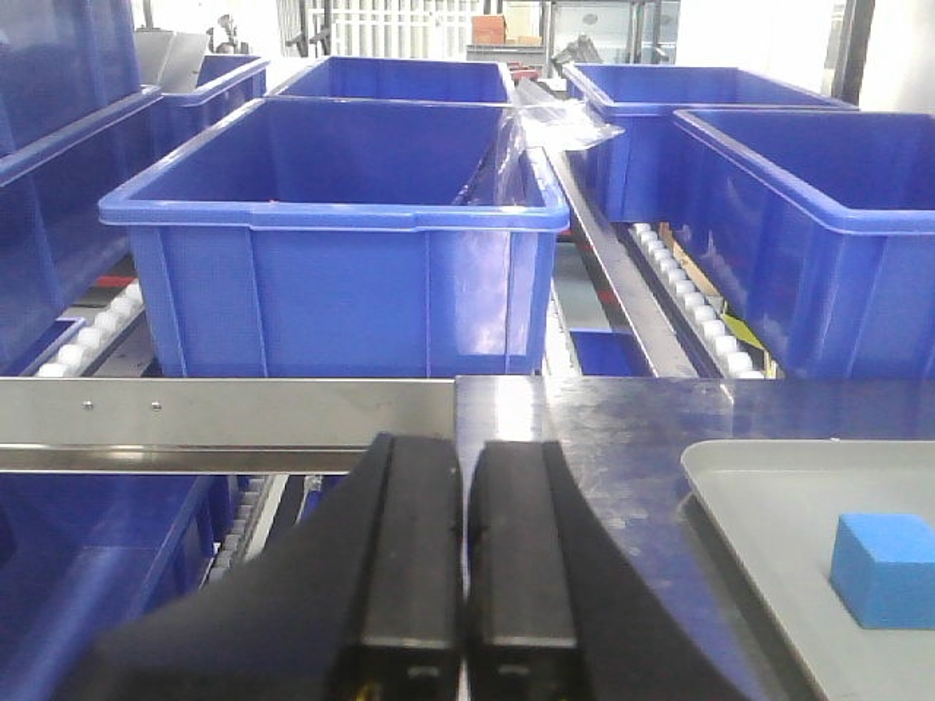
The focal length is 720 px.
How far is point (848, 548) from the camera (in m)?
0.319
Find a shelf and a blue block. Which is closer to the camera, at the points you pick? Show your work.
Shelf: at (219, 414), depth: about 60.5 cm
Blue block: at (886, 568), depth: about 30.0 cm
Comparison: 30.0 < 60.5
Answer: blue block
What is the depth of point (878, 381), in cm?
58.8
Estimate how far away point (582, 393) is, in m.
0.546
